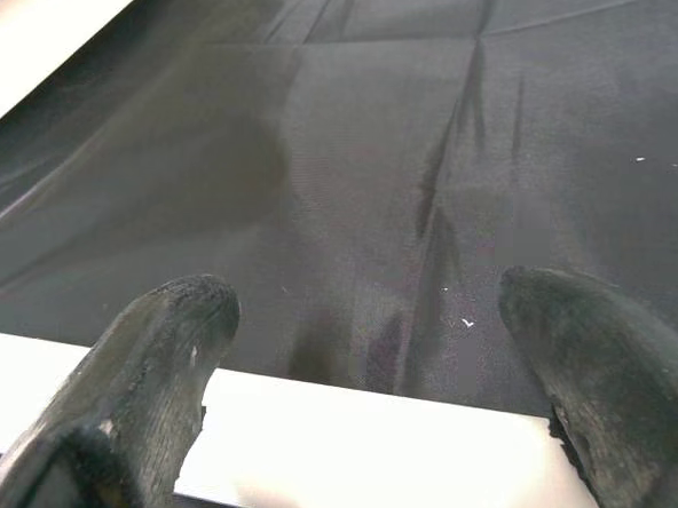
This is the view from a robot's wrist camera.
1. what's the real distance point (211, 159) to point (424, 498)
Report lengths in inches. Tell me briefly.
I'd say 7 inches.
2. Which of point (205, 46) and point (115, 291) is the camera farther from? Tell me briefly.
That would be point (205, 46).
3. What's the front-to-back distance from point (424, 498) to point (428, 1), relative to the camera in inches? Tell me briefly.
It's 7 inches deeper.
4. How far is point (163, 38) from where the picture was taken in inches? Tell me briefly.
Close to 14 inches.
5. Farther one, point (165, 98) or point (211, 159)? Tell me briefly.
It's point (165, 98).
